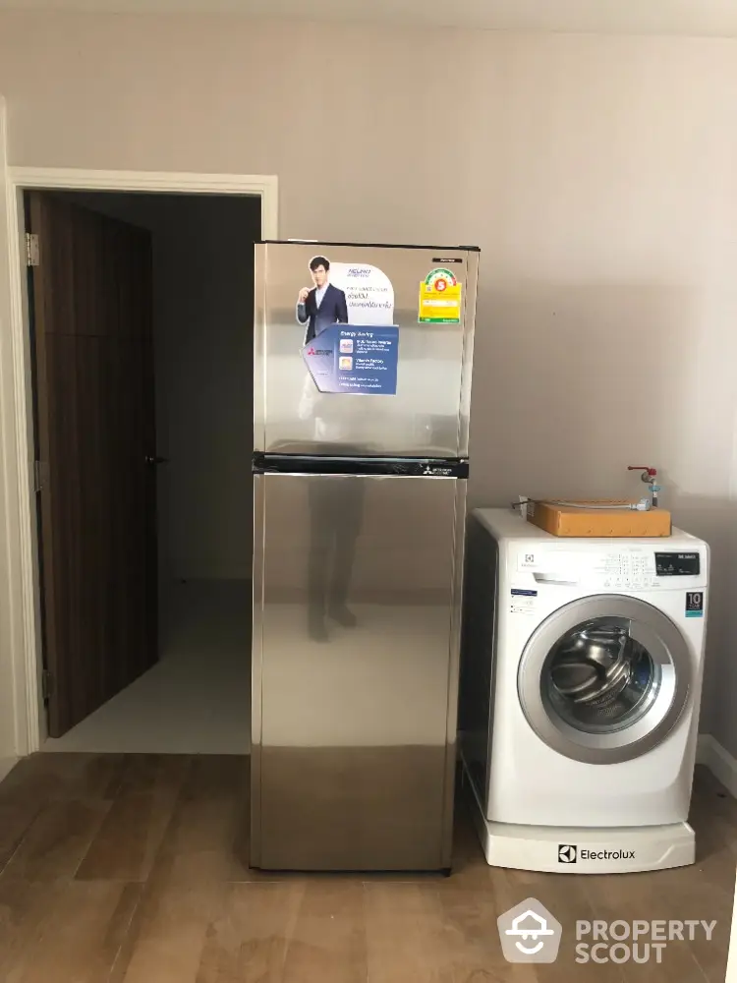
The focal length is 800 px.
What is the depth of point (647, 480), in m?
2.77
